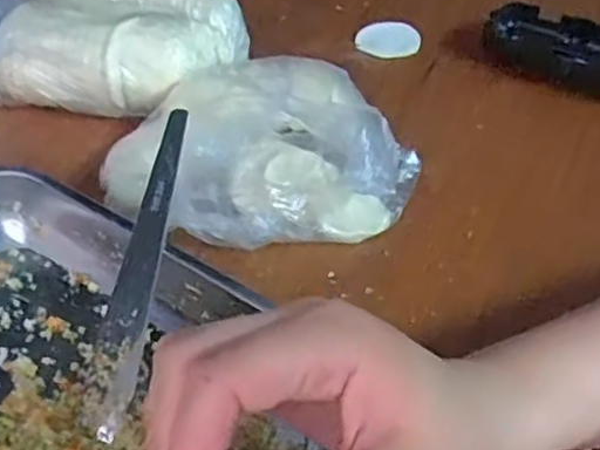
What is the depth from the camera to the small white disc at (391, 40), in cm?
55.2
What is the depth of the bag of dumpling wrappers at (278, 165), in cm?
42.7
